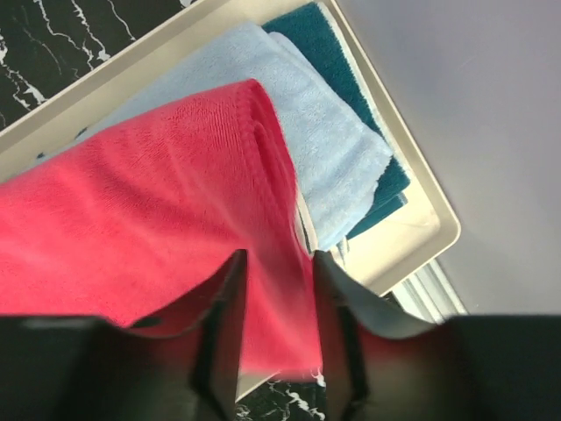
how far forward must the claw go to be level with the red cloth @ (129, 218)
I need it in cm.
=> It's 3 cm.
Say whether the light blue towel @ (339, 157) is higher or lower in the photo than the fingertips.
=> The light blue towel @ (339, 157) is higher in the photo.
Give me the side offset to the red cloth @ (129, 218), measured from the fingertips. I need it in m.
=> Close to 0.08 m left.
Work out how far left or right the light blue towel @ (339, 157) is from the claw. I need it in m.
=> 0.04 m right or so.
